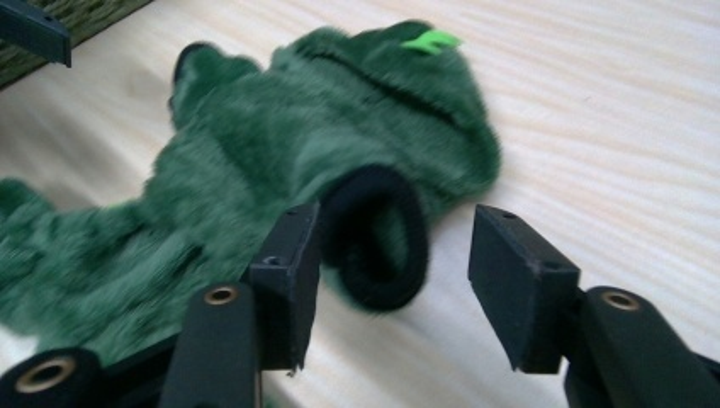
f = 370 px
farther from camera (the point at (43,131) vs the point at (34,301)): point at (43,131)
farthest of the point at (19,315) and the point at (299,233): point at (19,315)
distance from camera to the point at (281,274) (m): 0.068
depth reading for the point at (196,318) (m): 0.060
